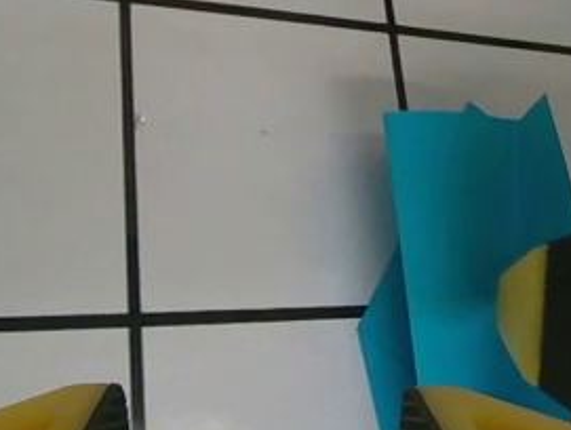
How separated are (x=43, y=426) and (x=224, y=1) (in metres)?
0.21

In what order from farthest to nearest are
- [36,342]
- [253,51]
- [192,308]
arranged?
[253,51] → [192,308] → [36,342]

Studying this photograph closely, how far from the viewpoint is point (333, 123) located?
279 millimetres

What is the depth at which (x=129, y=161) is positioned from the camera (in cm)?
24.5

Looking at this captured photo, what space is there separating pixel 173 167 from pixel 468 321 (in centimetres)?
10.2

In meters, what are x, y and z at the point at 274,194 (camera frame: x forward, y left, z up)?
(0.263, 0.004, 0.007)

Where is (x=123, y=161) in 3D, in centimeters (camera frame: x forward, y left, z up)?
(24.4, 4.8, 1.6)

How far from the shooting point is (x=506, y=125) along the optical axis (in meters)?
0.29

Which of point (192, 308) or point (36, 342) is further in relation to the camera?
point (192, 308)

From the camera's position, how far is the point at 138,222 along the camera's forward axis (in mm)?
242

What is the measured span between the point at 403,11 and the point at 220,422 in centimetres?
16.0

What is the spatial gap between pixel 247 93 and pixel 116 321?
84 mm

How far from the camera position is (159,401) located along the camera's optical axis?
0.768 ft

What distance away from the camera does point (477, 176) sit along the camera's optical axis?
277mm

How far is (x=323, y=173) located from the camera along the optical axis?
27.3cm

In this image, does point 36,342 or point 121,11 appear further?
point 121,11

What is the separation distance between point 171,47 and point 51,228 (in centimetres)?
7.0

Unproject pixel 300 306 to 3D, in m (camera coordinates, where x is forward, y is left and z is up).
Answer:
(0.259, -0.004, -0.027)

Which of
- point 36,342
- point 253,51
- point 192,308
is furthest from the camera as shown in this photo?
point 253,51

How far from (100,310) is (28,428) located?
154mm

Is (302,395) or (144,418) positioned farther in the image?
(302,395)

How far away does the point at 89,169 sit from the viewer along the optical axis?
23.9 centimetres

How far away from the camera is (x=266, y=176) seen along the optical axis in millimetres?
264
